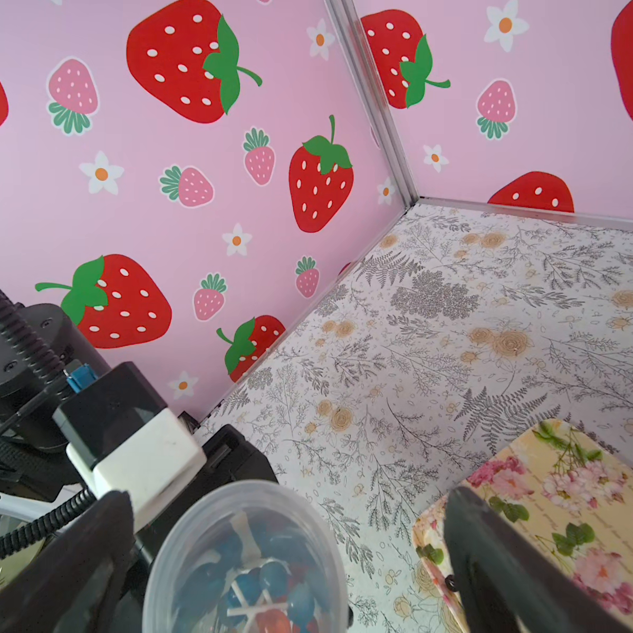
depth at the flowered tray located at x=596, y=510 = 342 mm
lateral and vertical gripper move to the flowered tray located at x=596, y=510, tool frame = 300 mm right / 227 mm down
